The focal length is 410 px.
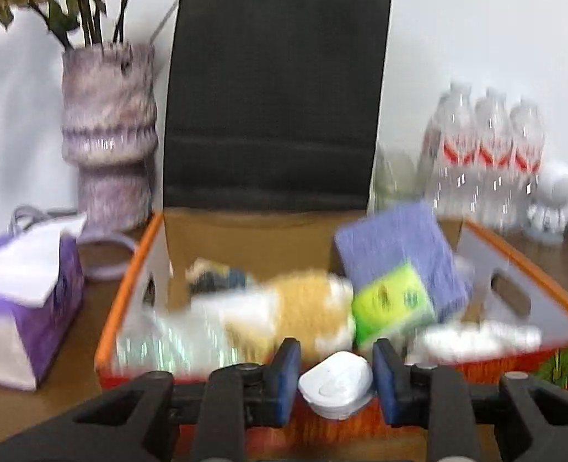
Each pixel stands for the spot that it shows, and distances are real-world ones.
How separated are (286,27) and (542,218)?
0.499 metres

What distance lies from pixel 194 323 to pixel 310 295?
7.8 centimetres

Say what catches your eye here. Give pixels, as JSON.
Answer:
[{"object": "white lid", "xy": [336, 382]}]

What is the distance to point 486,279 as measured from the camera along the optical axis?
1.235 ft

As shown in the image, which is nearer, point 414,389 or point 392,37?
point 414,389

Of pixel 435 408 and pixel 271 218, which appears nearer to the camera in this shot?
pixel 435 408

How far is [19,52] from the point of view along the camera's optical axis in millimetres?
514

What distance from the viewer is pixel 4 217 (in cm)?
60.7

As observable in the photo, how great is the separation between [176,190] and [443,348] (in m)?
0.359

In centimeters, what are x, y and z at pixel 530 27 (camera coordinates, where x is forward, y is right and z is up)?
(51.5, 38.0, 33.4)

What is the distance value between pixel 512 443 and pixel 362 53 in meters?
0.443

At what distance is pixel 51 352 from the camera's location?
0.894 feet

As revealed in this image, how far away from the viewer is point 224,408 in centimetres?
8.1

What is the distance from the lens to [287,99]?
0.460 m

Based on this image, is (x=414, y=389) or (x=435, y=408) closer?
(x=435, y=408)

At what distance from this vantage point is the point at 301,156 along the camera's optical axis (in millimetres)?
482

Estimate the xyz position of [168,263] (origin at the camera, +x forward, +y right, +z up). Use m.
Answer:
(0.399, -0.115, -0.031)

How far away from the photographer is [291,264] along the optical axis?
1.380 feet
